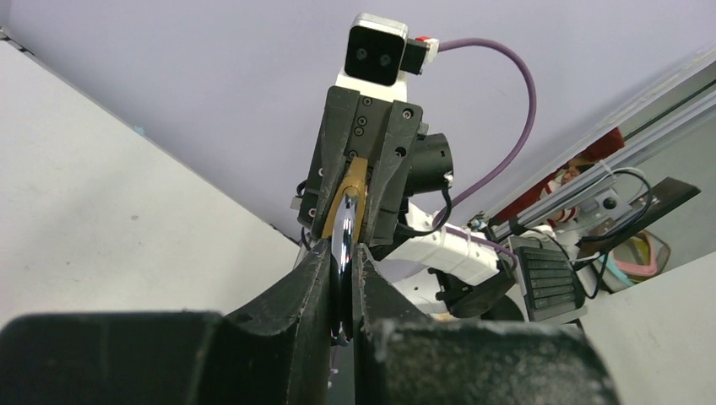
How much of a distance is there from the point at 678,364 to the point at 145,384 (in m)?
2.309

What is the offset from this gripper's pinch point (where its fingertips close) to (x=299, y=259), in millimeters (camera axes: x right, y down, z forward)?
(-128, 106, 710)

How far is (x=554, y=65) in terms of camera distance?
67.0cm

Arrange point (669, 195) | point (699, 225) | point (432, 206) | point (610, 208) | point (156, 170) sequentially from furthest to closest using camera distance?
point (699, 225) > point (432, 206) > point (156, 170) > point (610, 208) > point (669, 195)

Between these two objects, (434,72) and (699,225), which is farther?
(699,225)

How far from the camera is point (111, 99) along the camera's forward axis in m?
0.770

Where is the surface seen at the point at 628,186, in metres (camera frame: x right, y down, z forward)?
(0.509, -0.039, 0.674)

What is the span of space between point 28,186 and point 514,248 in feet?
2.791

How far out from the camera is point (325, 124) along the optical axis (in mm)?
244

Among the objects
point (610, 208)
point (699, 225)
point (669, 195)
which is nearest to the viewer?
point (669, 195)

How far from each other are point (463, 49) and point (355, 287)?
2.242 ft

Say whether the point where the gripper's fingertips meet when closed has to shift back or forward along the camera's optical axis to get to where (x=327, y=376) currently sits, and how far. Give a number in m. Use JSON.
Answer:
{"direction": "back", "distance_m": 0.048}

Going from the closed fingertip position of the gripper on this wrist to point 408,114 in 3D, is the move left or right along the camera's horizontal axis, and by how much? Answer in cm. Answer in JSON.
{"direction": "right", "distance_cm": 4.2}

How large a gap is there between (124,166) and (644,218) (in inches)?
36.12

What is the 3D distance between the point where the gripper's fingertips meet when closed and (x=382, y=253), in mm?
258

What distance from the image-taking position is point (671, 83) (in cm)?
66.6

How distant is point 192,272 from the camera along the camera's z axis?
2.167 feet

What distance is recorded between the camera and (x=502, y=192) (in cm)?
84.7

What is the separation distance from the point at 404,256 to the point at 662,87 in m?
0.635

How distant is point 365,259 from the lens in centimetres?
11.9

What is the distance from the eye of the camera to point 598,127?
73.5 cm

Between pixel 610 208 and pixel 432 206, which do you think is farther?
pixel 432 206

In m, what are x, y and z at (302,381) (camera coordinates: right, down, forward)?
(-0.009, 0.030, 0.062)

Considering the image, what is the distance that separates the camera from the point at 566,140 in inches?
29.82

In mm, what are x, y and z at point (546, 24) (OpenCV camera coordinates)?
(333, -319, 631)

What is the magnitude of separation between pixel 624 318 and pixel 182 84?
231.2 cm

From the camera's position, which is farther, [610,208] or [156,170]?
[156,170]
